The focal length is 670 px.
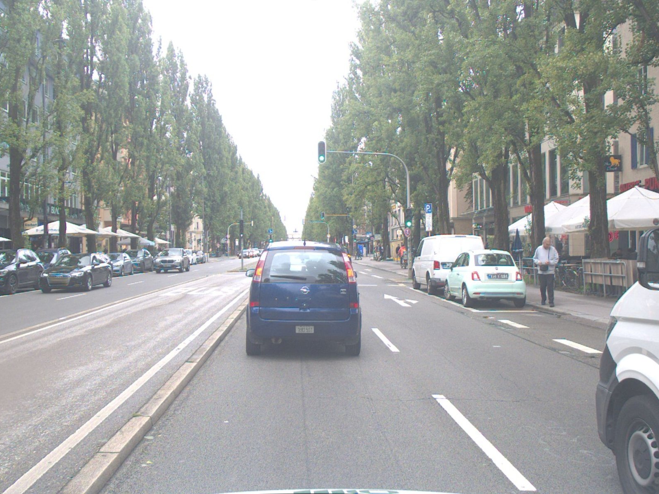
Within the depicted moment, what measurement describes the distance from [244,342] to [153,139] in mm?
59433

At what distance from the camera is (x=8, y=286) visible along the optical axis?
24.3 m

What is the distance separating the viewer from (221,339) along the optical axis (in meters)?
10.6

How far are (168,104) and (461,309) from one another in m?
62.9

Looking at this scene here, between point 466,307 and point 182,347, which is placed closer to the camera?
point 182,347

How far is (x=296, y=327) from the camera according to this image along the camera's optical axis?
8.93 meters

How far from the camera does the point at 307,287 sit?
8972 millimetres

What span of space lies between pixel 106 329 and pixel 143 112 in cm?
5296

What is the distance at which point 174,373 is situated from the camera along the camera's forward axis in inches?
297

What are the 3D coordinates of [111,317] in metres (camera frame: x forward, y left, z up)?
(13.74, 4.53, -1.39)

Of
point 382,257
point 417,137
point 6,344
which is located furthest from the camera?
point 382,257

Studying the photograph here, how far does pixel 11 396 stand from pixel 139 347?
10.6 feet

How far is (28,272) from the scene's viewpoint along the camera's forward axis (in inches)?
1021

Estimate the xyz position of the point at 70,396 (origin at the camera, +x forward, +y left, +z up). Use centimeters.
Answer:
(635, 250, -137)

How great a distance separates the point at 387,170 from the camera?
202ft

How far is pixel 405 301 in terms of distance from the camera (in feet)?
62.8

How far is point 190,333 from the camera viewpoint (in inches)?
429

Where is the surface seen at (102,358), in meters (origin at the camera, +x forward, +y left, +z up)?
(8.55, 2.94, -1.37)

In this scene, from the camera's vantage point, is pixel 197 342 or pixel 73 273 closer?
pixel 197 342

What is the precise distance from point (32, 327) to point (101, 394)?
760cm

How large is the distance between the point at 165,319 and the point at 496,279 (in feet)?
29.3

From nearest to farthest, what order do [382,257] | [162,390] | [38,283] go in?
1. [162,390]
2. [38,283]
3. [382,257]

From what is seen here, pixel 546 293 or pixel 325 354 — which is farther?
pixel 546 293
